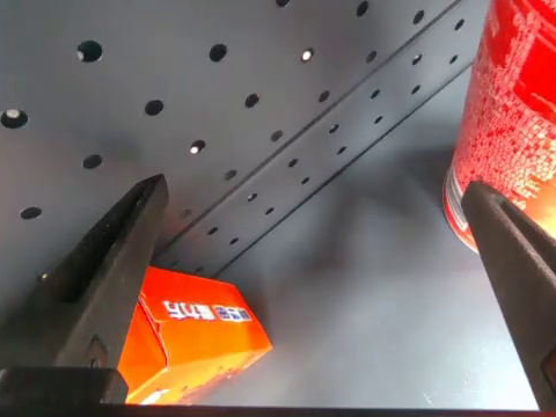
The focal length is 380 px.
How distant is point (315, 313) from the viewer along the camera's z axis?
0.189 metres

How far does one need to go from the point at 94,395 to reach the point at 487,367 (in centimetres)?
16.2

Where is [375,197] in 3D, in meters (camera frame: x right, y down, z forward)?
(0.051, -0.006, 0.199)

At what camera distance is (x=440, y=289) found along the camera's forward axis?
177 millimetres

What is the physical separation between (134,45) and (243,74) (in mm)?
36

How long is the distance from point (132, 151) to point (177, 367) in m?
0.067

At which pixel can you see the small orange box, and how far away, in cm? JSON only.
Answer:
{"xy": [192, 330], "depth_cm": 12.9}

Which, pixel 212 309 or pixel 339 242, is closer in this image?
pixel 212 309

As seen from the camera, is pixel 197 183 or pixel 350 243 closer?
pixel 197 183

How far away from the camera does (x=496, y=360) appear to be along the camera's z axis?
162mm

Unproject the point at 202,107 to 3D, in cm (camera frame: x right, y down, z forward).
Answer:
(-2.4, -3.2, 12.3)

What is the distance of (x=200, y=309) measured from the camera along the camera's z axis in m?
0.146

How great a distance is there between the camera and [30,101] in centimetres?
9.4

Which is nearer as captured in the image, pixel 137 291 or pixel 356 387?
pixel 137 291

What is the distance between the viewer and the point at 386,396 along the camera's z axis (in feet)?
0.555

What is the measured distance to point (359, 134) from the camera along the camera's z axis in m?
0.191

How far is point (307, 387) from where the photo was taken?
18.0 centimetres

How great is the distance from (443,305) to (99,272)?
0.492 ft
